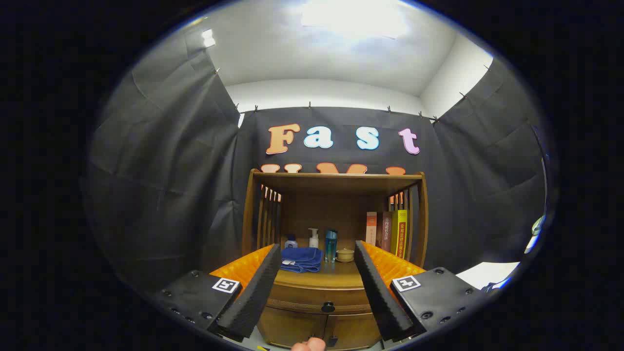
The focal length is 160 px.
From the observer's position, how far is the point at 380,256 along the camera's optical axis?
110 millimetres

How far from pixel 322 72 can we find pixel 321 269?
3.526 metres

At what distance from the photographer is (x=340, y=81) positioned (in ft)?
8.874

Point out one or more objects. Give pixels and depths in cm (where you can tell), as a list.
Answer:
- small dark round knob [328, 307]
- wooden shelf [336, 177]: 49.3 cm
- pump bottle [313, 239]: 72.8 cm
- small white-and-blue bottle [291, 242]: 72.6 cm
- folded blue cloth [301, 259]: 53.5 cm
- small lidded cup [345, 255]: 64.4 cm

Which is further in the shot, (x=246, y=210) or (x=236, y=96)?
(x=236, y=96)

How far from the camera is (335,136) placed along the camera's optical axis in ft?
4.281

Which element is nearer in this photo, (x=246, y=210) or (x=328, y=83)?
(x=246, y=210)

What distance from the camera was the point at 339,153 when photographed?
4.025ft

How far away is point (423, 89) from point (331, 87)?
221.7 centimetres

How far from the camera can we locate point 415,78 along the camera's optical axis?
2203mm

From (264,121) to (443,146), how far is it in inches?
73.75

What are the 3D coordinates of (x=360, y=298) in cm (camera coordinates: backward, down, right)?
(-33.6, 39.6, 12.9)

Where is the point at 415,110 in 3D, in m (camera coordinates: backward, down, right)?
(-2.426, -1.633, 1.961)

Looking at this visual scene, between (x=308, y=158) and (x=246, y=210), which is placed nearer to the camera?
(x=246, y=210)

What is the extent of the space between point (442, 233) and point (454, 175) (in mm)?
621

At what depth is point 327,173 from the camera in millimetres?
495

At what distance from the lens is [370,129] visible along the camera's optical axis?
1.340 metres

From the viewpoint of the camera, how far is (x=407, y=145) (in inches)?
49.93
